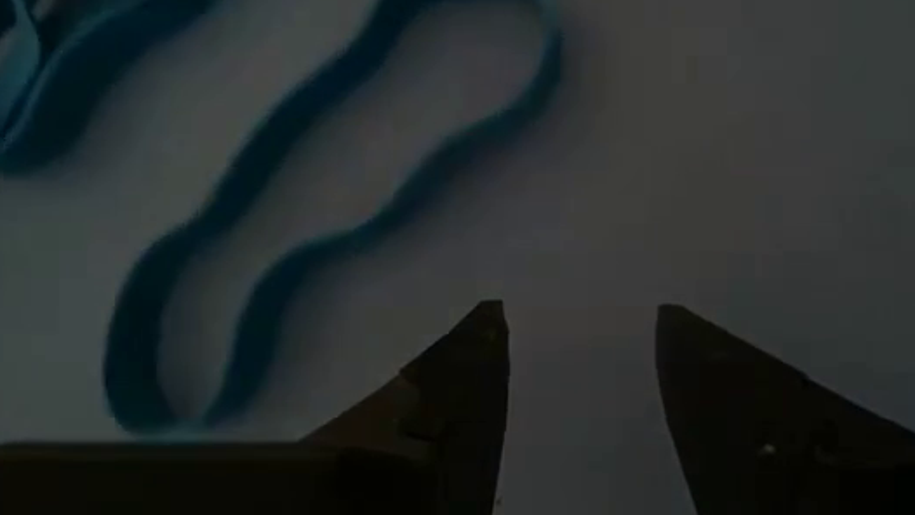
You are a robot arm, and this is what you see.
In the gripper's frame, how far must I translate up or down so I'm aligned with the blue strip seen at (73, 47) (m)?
up: 0.051 metres
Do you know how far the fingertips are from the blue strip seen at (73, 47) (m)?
0.169 metres
